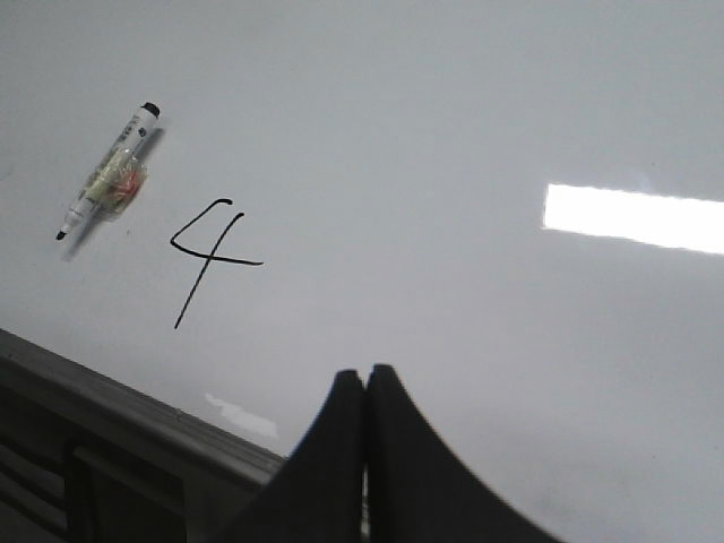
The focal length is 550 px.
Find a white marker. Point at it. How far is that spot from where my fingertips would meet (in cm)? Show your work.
Where the fingertips would meet: pixel (369, 410), depth ≈ 11.7 cm
White marker: pixel (137, 130), depth ≈ 46.3 cm
Forward = object depth − fingertip depth = 46.3 − 11.7 = 34.6 cm
Right of the fingertips ≈ -19.1 cm
Down from the fingertips ≈ -13.9 cm
Distance = √(forward² + right² + down²) = √(34.6² + (-19.1)² + (-13.9)²) = 41.9 cm
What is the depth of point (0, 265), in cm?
48.2
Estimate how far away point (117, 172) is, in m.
0.45
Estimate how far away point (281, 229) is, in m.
0.39
